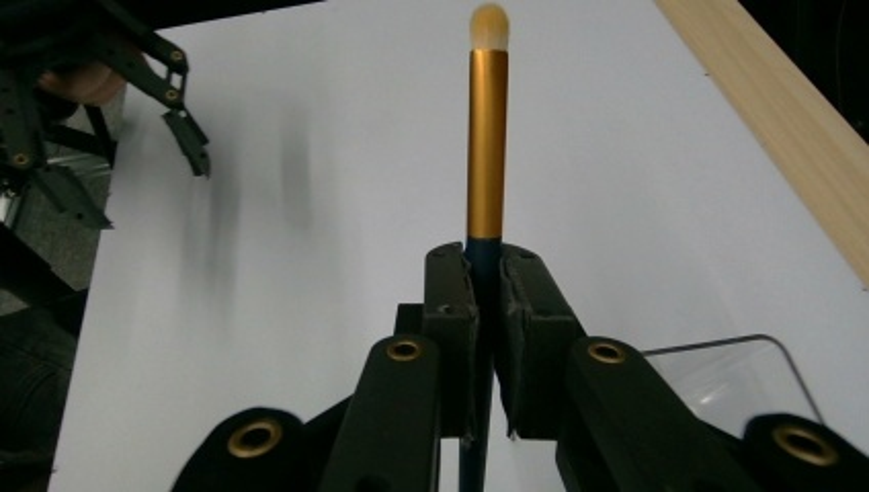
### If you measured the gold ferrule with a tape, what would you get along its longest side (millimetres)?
Approximately 37 millimetres.

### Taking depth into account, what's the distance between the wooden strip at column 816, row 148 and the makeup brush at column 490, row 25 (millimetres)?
Approximately 410 millimetres.

